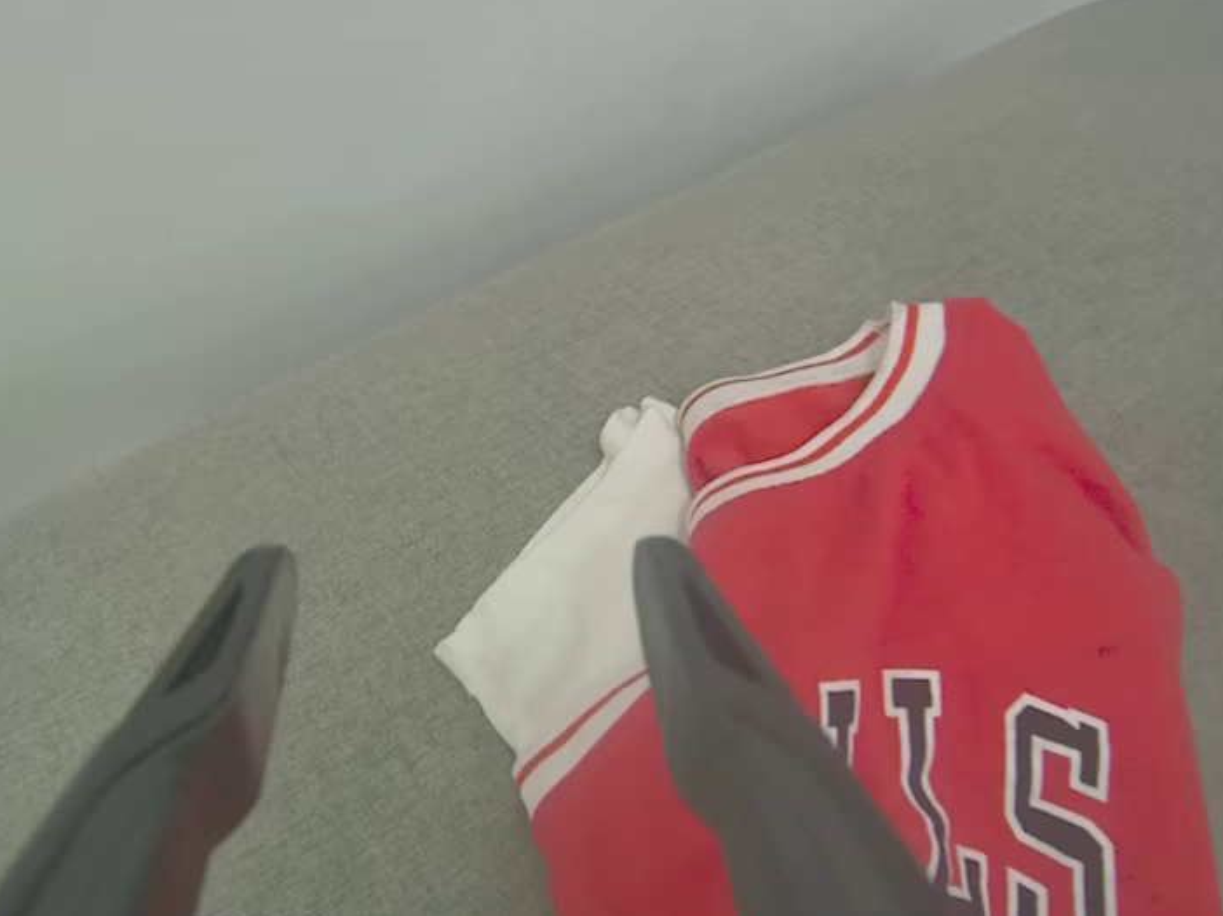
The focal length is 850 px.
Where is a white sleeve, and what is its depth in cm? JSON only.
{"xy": [546, 645], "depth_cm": 25.8}
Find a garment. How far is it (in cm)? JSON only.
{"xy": [908, 523], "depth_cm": 22.6}
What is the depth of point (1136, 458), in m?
0.29
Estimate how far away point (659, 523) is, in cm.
27.5
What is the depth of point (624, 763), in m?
0.21
